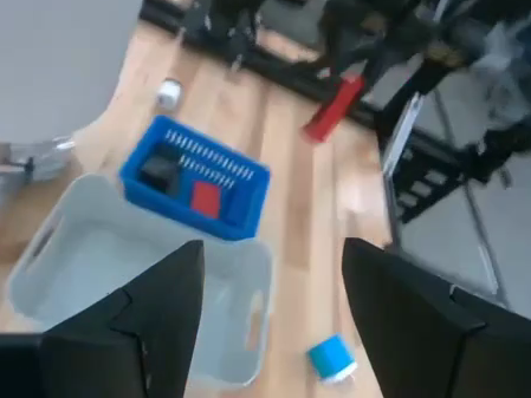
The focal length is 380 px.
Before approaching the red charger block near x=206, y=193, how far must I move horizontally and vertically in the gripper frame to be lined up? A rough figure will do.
left 57 mm / down 109 mm
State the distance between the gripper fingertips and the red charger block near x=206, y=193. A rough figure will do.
~365 mm
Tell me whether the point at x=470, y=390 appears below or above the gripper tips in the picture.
below
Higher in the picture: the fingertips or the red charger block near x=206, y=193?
the red charger block near x=206, y=193
